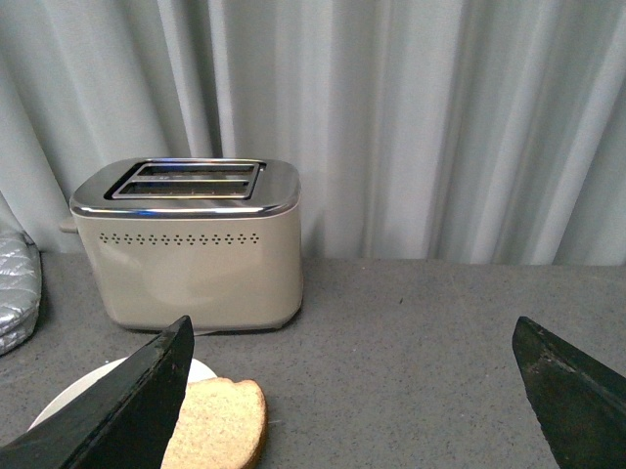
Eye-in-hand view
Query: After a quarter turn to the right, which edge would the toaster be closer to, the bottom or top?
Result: top
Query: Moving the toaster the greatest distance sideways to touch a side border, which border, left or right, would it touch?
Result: right
